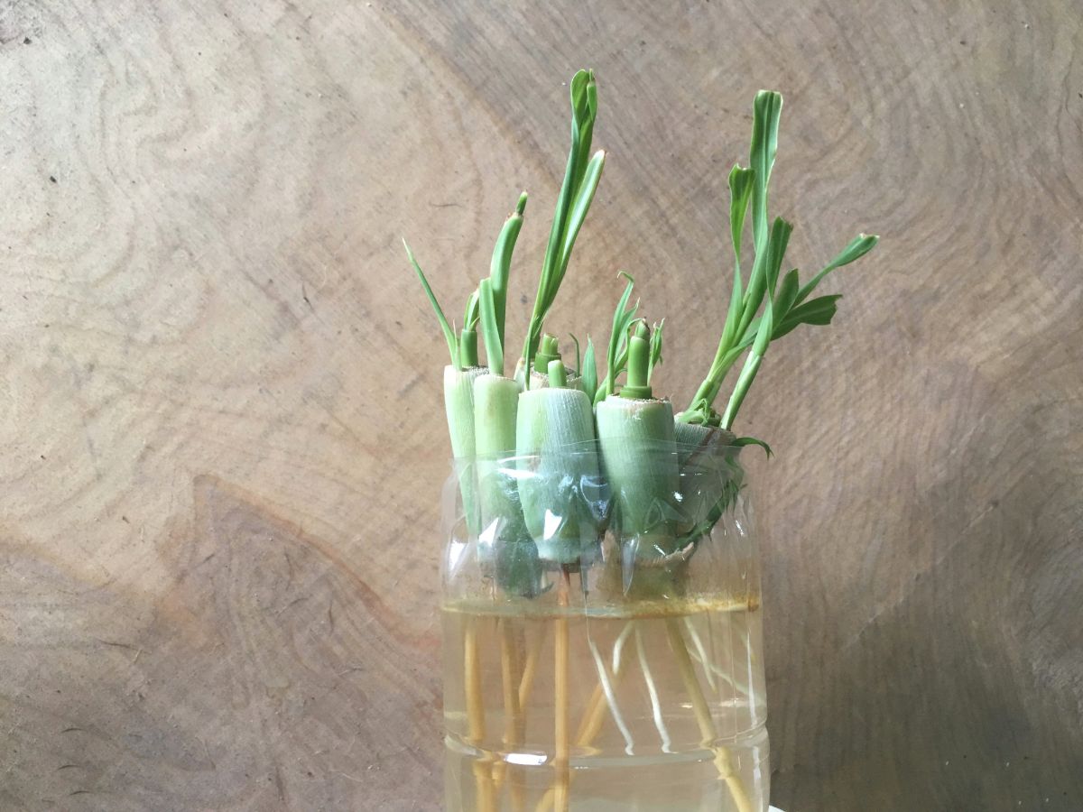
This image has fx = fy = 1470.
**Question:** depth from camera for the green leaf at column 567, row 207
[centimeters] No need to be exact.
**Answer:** I'd say 33 cm.

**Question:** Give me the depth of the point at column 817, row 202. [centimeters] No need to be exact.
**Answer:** Somewhere near 42 cm.

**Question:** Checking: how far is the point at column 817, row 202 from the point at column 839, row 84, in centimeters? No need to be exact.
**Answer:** About 4 cm apart.

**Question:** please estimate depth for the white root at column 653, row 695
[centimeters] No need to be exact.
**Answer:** Around 33 cm.

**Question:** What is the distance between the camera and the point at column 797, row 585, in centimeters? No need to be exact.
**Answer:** Approximately 42 cm.

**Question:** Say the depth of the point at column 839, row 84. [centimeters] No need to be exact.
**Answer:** 43 cm, roughly.

